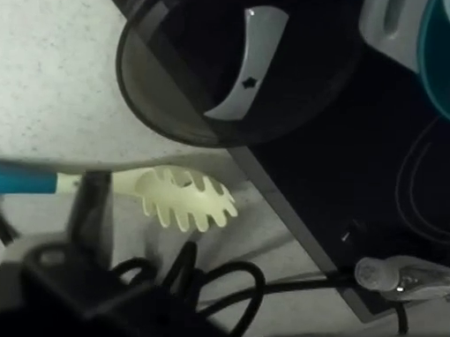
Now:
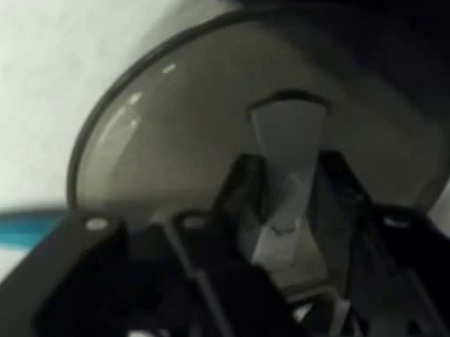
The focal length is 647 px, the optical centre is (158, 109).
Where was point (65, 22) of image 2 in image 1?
[42, 45]
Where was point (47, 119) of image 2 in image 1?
[5, 102]
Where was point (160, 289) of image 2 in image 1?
on the gripper
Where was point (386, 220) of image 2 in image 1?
on the gripper
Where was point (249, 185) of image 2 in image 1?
on the gripper
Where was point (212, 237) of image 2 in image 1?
on the gripper
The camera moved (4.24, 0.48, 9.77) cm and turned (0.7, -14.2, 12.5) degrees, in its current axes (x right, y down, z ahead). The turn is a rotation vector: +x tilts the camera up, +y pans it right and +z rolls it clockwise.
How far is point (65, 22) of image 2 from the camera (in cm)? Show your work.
Match in image 1: (42, 45)
Lens distortion: small
With the camera's turn undone = (42, 45) rotated by (-0.7, 14.2, -12.5) degrees = (192, 63)
Shift in x = 192 − 65 = 127 px
Pixels from centre = 192 − 158 = 34 px
Depth = (focal length × move right − pixels from centre × move ahead) / shift = (647 × 4.24 − 34 × 9.77) / 127 = (2743.28 − 332.18) / 127 = 2411.1 / 127 = 19.0 cm
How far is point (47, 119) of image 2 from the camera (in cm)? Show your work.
Match in image 1: (5, 102)
Lens distortion: small
With the camera's turn undone = (5, 102) rotated by (-0.7, 14.2, -12.5) degrees = (170, 125)
Shift in x = 170 − 47 = 123 px
Pixels from centre = 170 − 158 = 12 px
Depth = (focal length × move right − pixels from centre × move ahead) / shift = (647 × 4.24 − 12 × 9.77) / 123 = (2743.28 − 117.24) / 123 = 2626.04 / 123 = 21.3 cm
